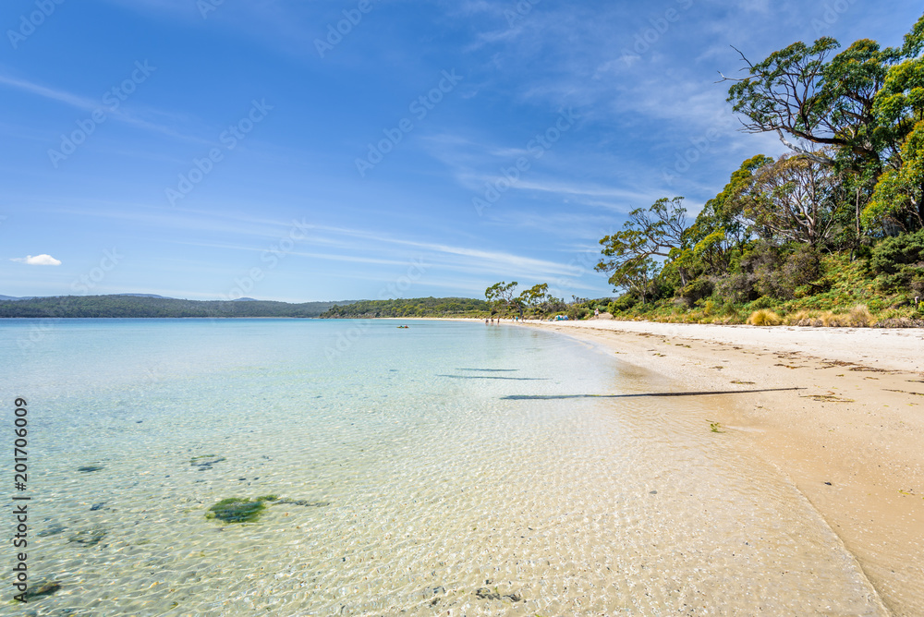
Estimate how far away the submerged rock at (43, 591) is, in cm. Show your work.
Edges: (25, 595), (61, 586)
True span: about 26.5 cm
Span in the image = sqrt((61 - 25)^2 + (595 - 586)^2) = 37 px
Focal length: about 360 px
Distance = focal length * true span / span in the image = 360 * 26.5 / 37 = 257.8 cm
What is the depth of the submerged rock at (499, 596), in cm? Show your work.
Edges: (474, 593), (521, 597)
True span: about 32.1 cm
Span in the image = sqrt((521 - 474)^2 + (597 - 593)^2) = 47 px
Distance = focal length * true span / span in the image = 360 * 32.1 / 47 = 245.9 cm
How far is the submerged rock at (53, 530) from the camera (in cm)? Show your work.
Edges: (37, 533), (66, 527)
True span: about 27.8 cm
Span in the image = sqrt((66 - 37)^2 + (533 - 527)^2) = 30 px
Distance = focal length * true span / span in the image = 360 * 27.8 / 30 = 333.6 cm
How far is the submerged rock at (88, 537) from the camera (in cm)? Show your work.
Edges: (69, 541), (106, 533)
True span: about 35.0 cm
Span in the image = sqrt((106 - 69)^2 + (541 - 533)^2) = 38 px
Distance = focal length * true span / span in the image = 360 * 35.0 / 38 = 331.6 cm
